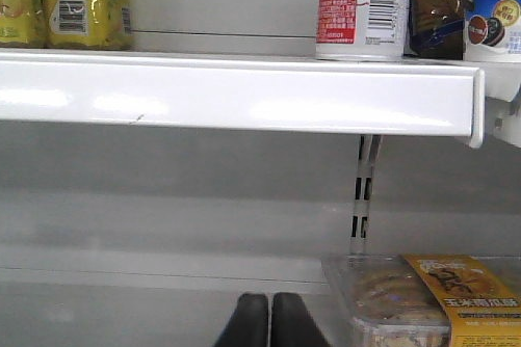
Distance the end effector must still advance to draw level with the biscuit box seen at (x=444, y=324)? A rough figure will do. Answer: The gripper's remaining advance to be level with the biscuit box seen at (x=444, y=324) is 24 cm.
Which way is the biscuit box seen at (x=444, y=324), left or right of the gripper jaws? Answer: The lateral correction needed for the biscuit box seen at (x=444, y=324) is to the right.
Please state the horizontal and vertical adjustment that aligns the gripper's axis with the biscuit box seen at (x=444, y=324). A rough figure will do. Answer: The in-plane displacement from the gripper axis to the biscuit box seen at (x=444, y=324) amounts to 14 cm right and 17 cm down.
